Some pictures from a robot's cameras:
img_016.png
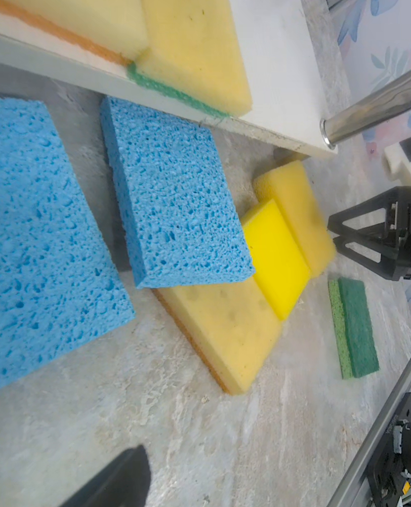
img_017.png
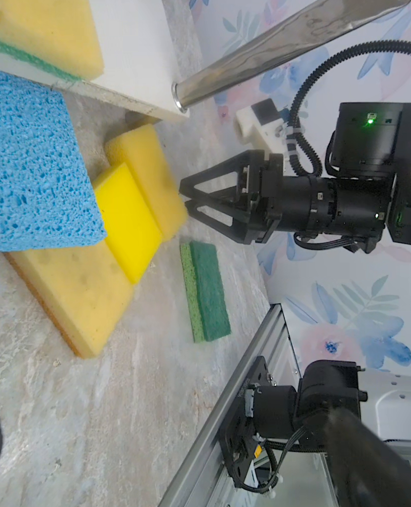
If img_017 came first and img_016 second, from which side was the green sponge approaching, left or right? left
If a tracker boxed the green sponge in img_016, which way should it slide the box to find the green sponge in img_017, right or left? left
